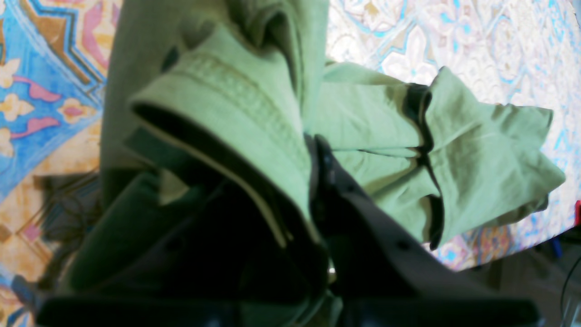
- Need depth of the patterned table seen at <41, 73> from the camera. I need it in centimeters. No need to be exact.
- 12 cm
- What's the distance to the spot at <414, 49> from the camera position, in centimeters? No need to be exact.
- 24 cm
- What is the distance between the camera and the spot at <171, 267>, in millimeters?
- 57 mm
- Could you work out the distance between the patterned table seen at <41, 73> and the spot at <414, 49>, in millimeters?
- 282 mm
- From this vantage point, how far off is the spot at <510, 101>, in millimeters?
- 343 mm
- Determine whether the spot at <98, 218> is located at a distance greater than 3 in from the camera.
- yes
